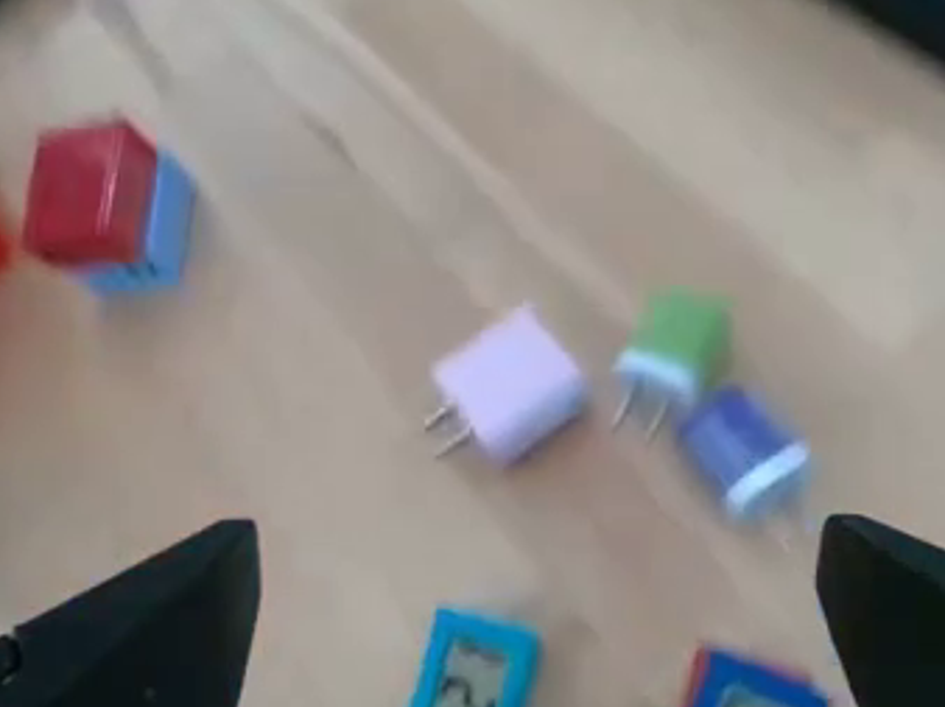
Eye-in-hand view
Q1. To separate the pink plug from the red block at pixel (93, 157) by inserting the gripper between them, on which side of the red block at pixel (93, 157) does it enter in the image, left or right?
1) right
2) left
A1. 1) right

Q2. Which direction, right or left as seen in the image, should the red block at pixel (93, 157) be nudged to get it farther from the pink plug?
1) right
2) left
A2. 2) left

Q3. Treating the image as a 2D array with row 0 at the bottom, is the red block at pixel (93, 157) in a higher-numbered row than the pink plug?
1) yes
2) no
A3. 1) yes

Q4. Suppose the picture is drawn on a screen starting at its top row. Which shows up first, the red block at pixel (93, 157) or the pink plug?
1) the pink plug
2) the red block
A4. 2) the red block

